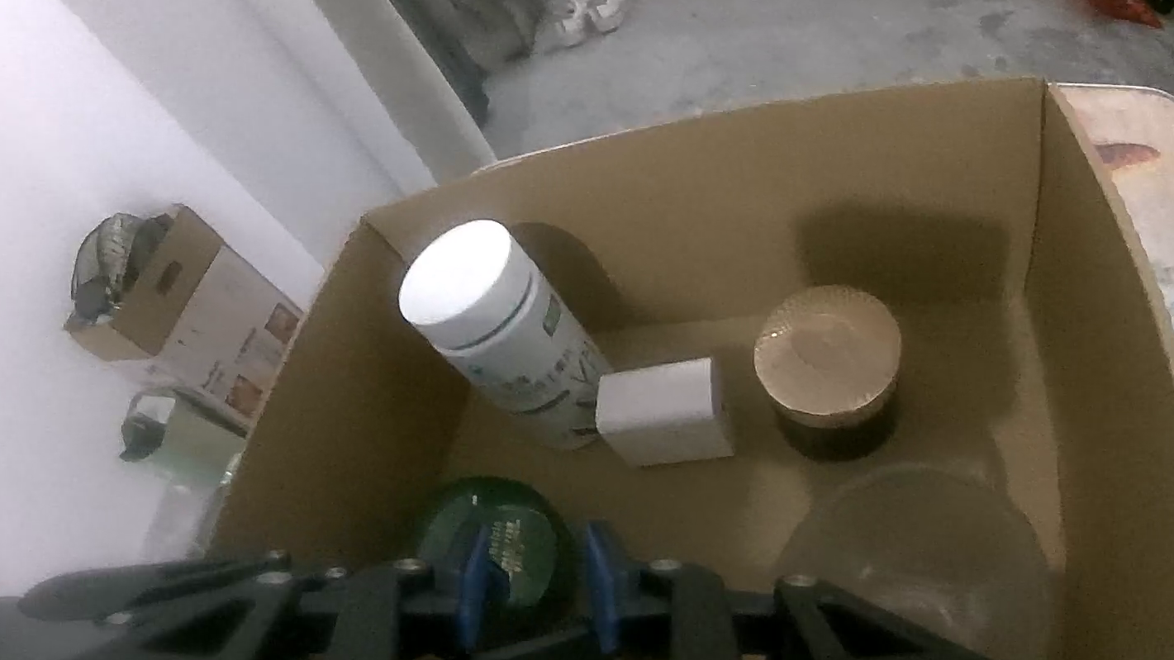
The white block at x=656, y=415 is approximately 5.3 centimetres in width.
